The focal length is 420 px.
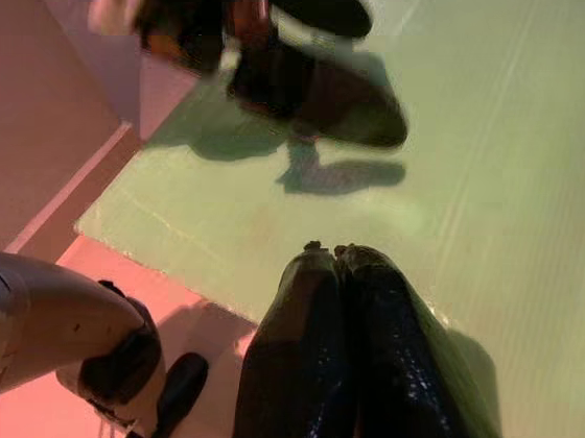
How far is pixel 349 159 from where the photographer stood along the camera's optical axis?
18.2 cm

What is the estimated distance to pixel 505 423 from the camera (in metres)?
0.13

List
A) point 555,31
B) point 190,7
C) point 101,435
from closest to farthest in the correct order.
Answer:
point 190,7 < point 555,31 < point 101,435

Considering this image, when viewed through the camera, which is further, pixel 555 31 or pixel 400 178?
pixel 555 31

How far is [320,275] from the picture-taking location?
2.88 inches

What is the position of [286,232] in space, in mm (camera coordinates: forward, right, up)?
(174, -2, -6)

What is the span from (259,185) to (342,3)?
8.4 cm

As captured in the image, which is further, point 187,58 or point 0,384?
point 0,384

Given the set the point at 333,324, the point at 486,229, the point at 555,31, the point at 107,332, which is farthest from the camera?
the point at 107,332

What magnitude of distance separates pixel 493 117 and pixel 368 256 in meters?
0.15

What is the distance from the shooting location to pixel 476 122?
0.19m

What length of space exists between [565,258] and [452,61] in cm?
11.5

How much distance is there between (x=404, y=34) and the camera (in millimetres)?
223

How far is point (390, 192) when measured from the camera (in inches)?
7.03

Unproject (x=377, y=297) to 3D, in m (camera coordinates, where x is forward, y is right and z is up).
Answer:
(0.067, 0.014, -0.013)

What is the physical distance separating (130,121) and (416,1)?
2.755ft

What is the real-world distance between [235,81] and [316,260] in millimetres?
74

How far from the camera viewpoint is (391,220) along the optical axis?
0.565 ft

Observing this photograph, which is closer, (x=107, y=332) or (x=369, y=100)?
(x=369, y=100)

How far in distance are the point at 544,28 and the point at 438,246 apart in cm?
15.0

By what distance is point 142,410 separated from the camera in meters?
0.44

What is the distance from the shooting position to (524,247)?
0.16 meters

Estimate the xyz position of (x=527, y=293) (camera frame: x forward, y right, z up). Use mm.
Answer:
(149, 87, -28)
